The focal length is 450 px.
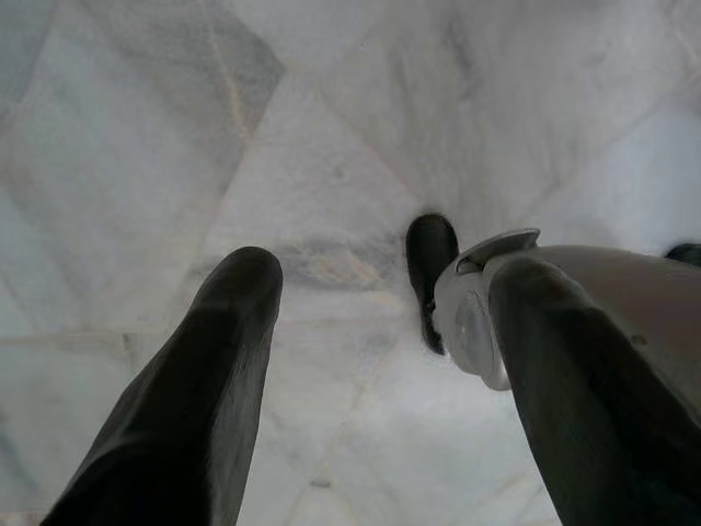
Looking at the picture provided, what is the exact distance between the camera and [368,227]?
1.981 ft

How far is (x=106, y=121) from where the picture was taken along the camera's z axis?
0.620m

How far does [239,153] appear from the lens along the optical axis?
1.981ft

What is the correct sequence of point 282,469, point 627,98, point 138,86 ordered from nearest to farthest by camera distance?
point 627,98, point 138,86, point 282,469

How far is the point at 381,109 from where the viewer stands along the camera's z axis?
0.576m

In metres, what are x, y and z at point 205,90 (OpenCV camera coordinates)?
(-0.190, -0.228, 0.596)

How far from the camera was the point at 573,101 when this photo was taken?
21.67 inches

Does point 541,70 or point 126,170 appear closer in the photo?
point 541,70

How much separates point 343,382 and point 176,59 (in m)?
0.502

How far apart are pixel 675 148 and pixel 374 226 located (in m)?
0.388

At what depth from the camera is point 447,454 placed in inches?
25.50

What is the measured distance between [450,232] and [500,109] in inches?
6.62

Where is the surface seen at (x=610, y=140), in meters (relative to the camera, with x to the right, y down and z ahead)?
(0.332, -0.151, 0.553)

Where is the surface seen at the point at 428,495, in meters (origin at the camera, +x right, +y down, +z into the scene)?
(0.123, 0.354, 0.663)

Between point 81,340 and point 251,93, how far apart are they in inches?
18.12

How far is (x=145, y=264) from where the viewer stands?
649 mm

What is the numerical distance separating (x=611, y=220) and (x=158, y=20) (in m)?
0.650

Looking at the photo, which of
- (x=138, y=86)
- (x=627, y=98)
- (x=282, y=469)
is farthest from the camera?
(x=282, y=469)

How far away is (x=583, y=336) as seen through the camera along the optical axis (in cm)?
6.9

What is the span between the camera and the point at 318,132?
1.933 feet

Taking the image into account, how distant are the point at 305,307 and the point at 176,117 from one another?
31.4 centimetres

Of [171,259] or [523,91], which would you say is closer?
[523,91]
